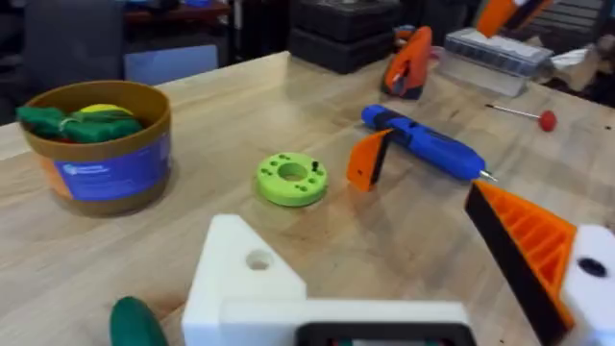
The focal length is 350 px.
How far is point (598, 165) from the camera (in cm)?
56.6
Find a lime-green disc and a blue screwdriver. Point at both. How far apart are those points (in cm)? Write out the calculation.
Lime-green disc: pixel (291, 174), depth ≈ 46.0 cm
Blue screwdriver: pixel (432, 145), depth ≈ 49.3 cm
Gap in the image plane ≈ 20.2 cm
Depth gap = 49.3 - 46.0 = 3.3 cm
Straight-line distance = √(gap in the image plane² + depth gap²) = √(20.2² + 3.3²) = 20.5 cm
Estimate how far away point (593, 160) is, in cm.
57.9
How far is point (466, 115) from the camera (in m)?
0.662
